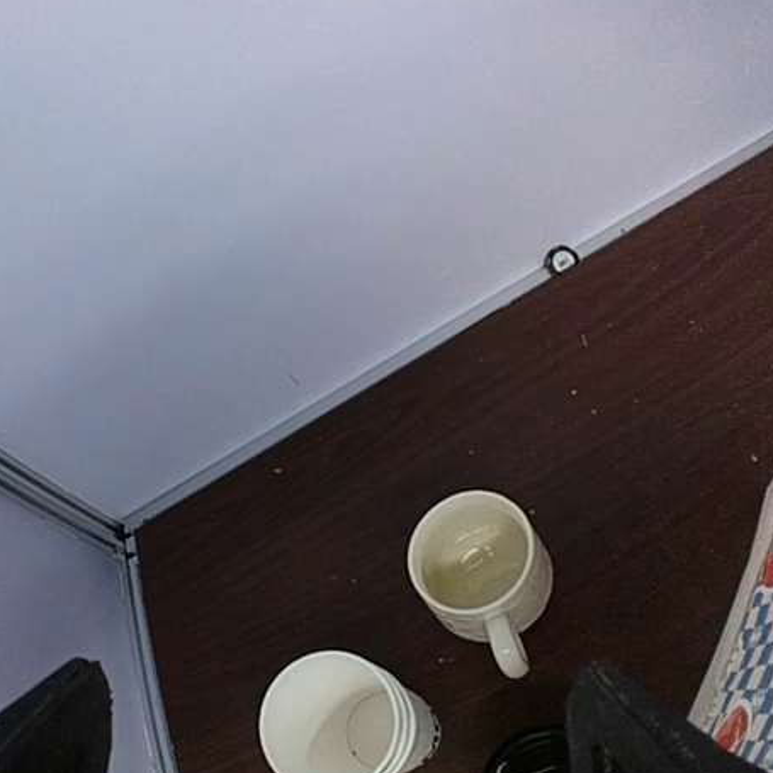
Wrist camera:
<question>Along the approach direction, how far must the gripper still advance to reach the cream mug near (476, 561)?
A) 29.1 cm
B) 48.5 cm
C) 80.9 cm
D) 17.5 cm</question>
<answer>A)</answer>
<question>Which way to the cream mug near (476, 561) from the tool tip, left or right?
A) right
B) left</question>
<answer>A)</answer>
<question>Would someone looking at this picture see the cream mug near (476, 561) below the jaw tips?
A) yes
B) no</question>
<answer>B)</answer>
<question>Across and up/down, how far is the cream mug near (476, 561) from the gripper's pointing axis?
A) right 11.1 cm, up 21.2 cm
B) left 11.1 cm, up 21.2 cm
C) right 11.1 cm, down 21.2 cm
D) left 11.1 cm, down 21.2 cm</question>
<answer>C)</answer>
